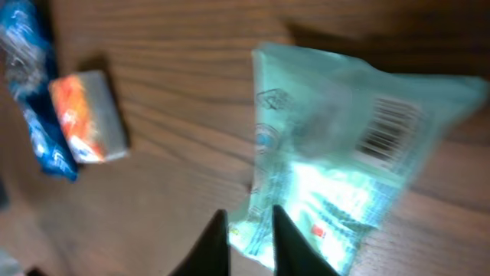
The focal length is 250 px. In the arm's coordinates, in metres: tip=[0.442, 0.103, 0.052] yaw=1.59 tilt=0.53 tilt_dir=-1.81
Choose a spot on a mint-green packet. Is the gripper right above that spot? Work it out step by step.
Mint-green packet: at (354, 121)
Spot straight below the gripper: (272, 194)
Gap right in the picture ≈ 0.031 m
Gap up in the picture ≈ 0.038 m
Picture right, in the arm's axes = (cos(yaw), sin(yaw)) = (cos(1.59), sin(1.59)) = (-0.019, 1.000)
Picture up, in the arm's axes = (-sin(yaw), cos(yaw)) = (-1.000, -0.019)
Move = gap right × picture right + gap up × picture up = 0.031 × (-0.019, 1.000) + 0.038 × (-1.000, -0.019) = (-0.039, 0.030) m
Goal = tip + move = (0.442, 0.103) + (-0.039, 0.030) = (0.403, 0.133) m
Length of the move = √((-0.039)² + 0.030²) = 0.049 m
Lined up (within 0.02 m)? 0.049 ≥ 0.02, so no
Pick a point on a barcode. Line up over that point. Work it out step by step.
Barcode: at (392, 126)
Spot straight below the gripper: (272, 194)
Gap right in the picture ≈ 0.044 m
Gap up in the picture ≈ 0.038 m
Picture right, in the arm's axes = (cos(yaw), sin(yaw)) = (cos(1.59), sin(1.59)) = (-0.019, 1.000)
Picture up, in the arm's axes = (-sin(yaw), cos(yaw)) = (-1.000, -0.019)
Move = gap right × picture right + gap up × picture up = 0.044 × (-0.019, 1.000) + 0.038 × (-1.000, -0.019) = (-0.039, 0.043) m
Goal = tip + move = (0.442, 0.103) + (-0.039, 0.043) = (0.403, 0.146) m
Length of the move = √((-0.039)² + 0.043²) = 0.058 m
Already lined up (within 0.02 m)? 0.058 ≥ 0.02, so no
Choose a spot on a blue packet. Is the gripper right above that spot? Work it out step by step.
Blue packet: at (26, 44)
Spot straight below the gripper: (272, 194)
Gap right in the picture ≈ -0.243 m
Gap up in the picture ≈ 0.076 m
Picture right, in the arm's axes = (cos(yaw), sin(yaw)) = (cos(1.59), sin(1.59)) = (-0.019, 1.000)
Picture up, in the arm's axes = (-sin(yaw), cos(yaw)) = (-1.000, -0.019)
Move = gap right × picture right + gap up × picture up = -0.243 × (-0.019, 1.000) + 0.076 × (-1.000, -0.019) = (-0.071, -0.244) m
Goal = tip + move = (0.442, 0.103) + (-0.071, -0.244) = (0.371, -0.141) m
Length of the move = √((-0.071)² + (-0.244)²) = 0.254 m
Lined up (within 0.02 m)? 0.254 ≥ 0.02, so no
